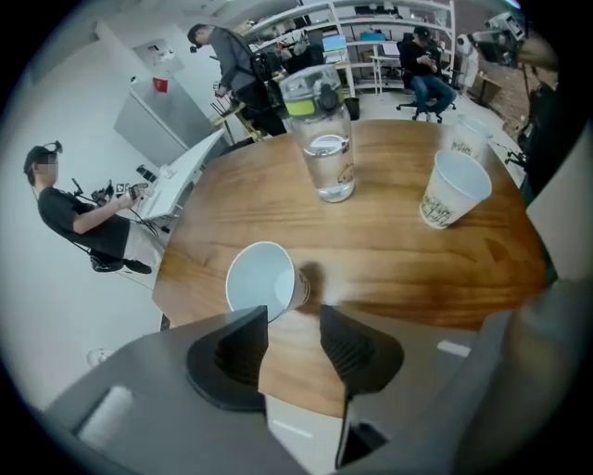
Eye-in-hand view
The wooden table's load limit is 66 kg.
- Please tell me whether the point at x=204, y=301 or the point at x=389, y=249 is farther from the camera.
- The point at x=204, y=301.
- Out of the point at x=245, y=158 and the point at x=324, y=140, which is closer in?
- The point at x=324, y=140.
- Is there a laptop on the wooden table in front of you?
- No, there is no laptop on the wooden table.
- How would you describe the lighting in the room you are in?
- Bright indoor lighting
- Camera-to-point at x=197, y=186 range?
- 46.7 centimetres.
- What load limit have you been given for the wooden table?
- 66 kg
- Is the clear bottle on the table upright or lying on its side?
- Upright
